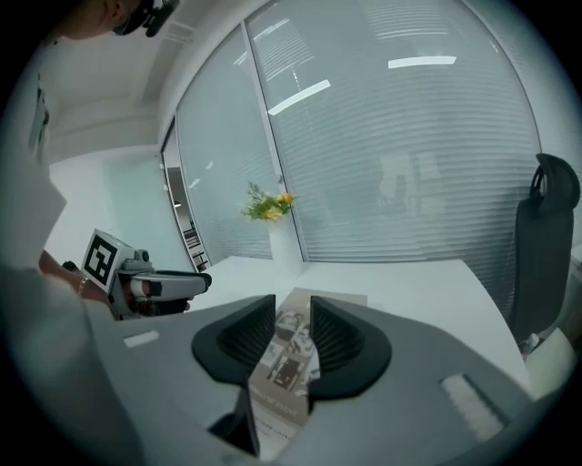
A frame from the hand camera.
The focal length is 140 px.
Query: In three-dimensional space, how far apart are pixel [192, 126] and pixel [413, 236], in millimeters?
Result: Around 1584mm, point to point.
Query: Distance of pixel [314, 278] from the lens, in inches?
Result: About 18.4in.
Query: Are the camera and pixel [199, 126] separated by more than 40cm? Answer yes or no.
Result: yes
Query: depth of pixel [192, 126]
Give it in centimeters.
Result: 83.4cm or so.
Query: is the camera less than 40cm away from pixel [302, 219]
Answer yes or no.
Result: no
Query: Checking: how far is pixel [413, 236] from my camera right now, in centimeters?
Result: About 37.8cm.
